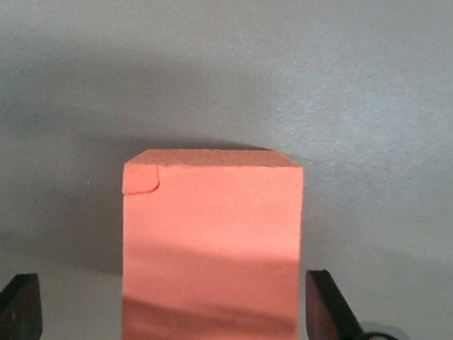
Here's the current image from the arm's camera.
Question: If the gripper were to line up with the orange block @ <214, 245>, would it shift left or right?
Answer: Right.

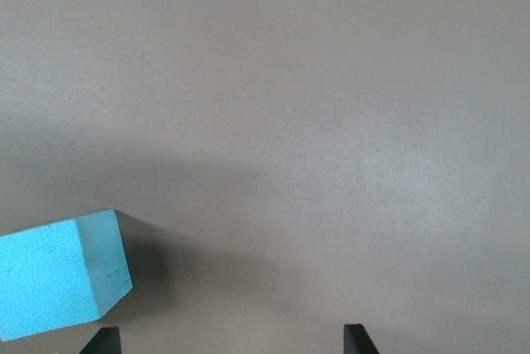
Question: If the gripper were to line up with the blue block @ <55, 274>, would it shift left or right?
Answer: Left.

